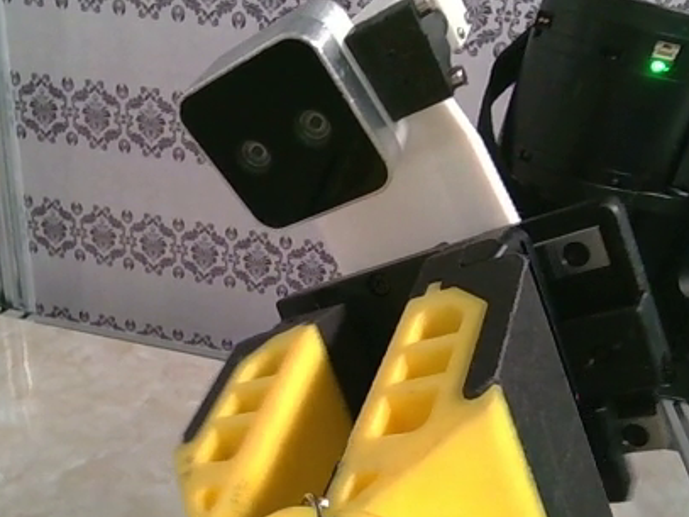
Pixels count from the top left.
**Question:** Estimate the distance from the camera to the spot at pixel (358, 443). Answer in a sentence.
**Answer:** The estimated depth of the spot at pixel (358, 443) from the camera is 11.0 cm.

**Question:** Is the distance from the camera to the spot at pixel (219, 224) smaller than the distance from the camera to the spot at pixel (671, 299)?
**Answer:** no

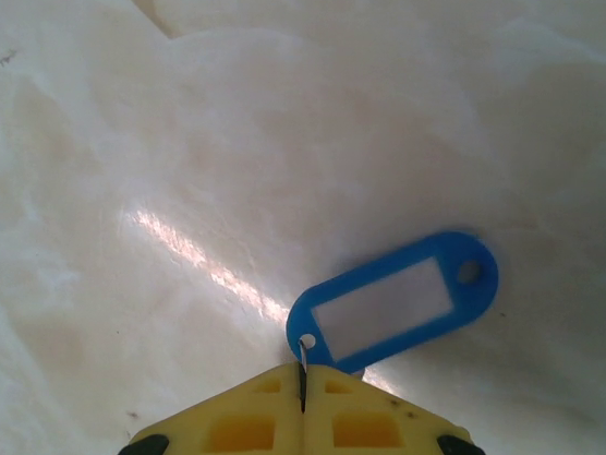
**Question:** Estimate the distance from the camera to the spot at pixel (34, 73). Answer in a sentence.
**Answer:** The estimated depth of the spot at pixel (34, 73) from the camera is 11.4 cm.

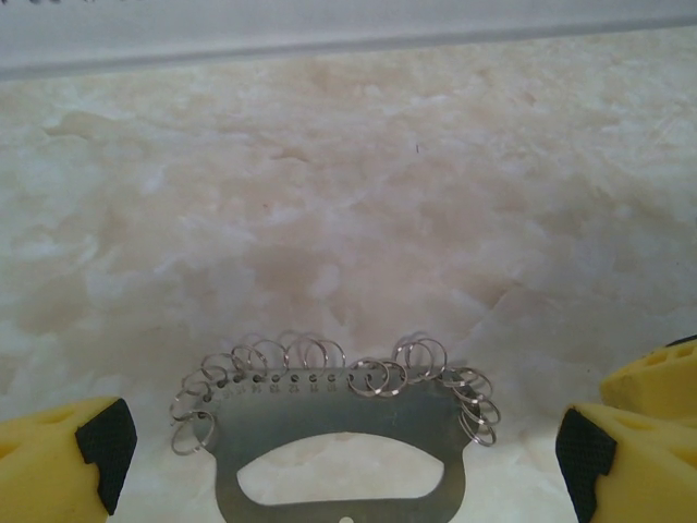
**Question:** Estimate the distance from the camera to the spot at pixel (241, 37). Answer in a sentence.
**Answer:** The estimated depth of the spot at pixel (241, 37) from the camera is 38.1 cm.

